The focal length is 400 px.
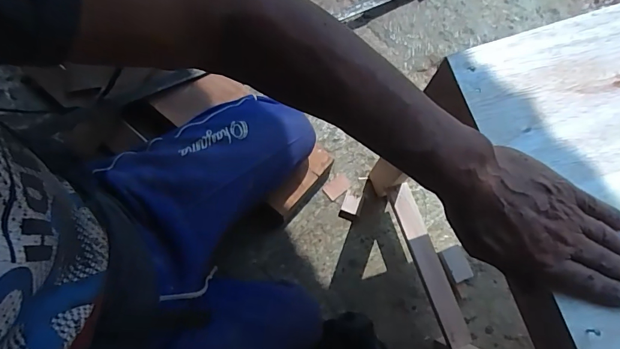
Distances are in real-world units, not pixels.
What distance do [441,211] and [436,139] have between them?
561mm

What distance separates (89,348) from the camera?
39.2 centimetres

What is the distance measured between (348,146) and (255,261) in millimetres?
305

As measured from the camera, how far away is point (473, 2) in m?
0.941

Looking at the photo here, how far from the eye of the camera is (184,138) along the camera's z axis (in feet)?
1.948

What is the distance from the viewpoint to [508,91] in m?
0.374

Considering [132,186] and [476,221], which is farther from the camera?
[132,186]

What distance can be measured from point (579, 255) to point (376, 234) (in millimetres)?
505

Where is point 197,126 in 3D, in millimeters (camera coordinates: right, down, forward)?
(-171, -74, 613)

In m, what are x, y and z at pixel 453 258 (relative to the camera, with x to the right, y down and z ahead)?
(0.279, 0.163, 0.783)

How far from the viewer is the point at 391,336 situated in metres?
0.772

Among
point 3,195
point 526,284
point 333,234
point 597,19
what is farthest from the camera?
point 333,234

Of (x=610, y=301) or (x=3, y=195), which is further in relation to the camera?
(x=610, y=301)

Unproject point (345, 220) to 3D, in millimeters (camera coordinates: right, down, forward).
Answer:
(71, 94, 816)

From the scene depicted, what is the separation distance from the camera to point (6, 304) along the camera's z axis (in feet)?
0.776

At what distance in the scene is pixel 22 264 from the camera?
0.795 ft

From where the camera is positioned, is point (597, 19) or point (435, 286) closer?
point (597, 19)

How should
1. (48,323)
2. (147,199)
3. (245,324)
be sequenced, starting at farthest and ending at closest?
(245,324) → (147,199) → (48,323)

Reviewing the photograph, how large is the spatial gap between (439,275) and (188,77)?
1.984 ft

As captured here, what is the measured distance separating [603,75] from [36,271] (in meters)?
0.496

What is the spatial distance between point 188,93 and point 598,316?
29.03 inches

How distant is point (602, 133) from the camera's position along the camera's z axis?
0.365m

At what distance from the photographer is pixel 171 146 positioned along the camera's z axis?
585mm
